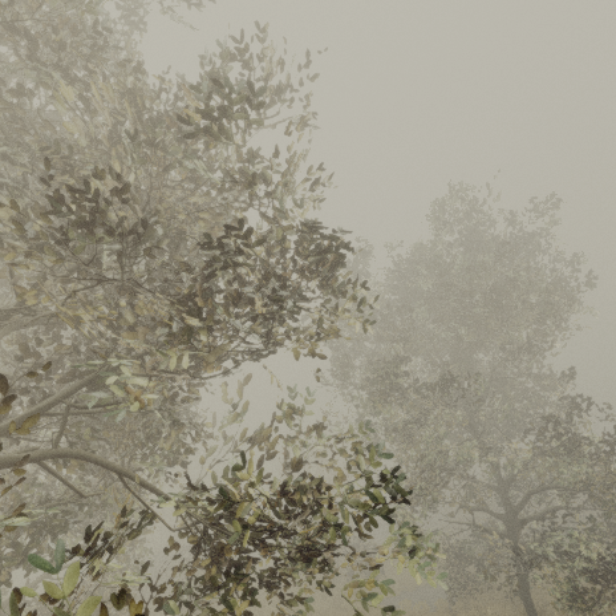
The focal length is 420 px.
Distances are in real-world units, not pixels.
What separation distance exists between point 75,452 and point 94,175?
3883 millimetres

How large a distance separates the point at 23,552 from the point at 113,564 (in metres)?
3.53

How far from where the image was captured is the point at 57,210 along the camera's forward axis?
417 centimetres

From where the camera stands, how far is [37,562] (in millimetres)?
2655

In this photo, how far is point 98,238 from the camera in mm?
4361

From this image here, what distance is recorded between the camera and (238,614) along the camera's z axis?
4821 millimetres

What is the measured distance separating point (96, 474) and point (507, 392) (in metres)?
15.3

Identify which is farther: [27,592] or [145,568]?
[145,568]

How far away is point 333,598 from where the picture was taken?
23.2m

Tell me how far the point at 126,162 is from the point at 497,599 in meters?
22.8

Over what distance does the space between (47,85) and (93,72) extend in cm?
64

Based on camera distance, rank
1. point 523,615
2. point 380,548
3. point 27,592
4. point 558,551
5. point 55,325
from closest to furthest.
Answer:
point 27,592, point 380,548, point 55,325, point 558,551, point 523,615

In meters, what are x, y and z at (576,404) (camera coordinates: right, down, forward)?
(8.32, 2.97, 13.13)

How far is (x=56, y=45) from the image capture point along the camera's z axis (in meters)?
7.28

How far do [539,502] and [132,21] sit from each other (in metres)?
20.8

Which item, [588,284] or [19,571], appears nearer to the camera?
[588,284]

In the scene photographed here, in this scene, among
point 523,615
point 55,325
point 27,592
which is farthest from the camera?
point 523,615

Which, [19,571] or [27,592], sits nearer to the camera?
[27,592]

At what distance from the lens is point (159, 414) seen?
665cm

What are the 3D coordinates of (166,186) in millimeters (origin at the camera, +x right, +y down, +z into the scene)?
(-2078, -1789, 6265)

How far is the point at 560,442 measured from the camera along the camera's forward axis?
1323cm

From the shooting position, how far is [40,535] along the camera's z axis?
7672 mm

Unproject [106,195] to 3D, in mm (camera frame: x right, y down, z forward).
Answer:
(-3122, -1744, 6610)
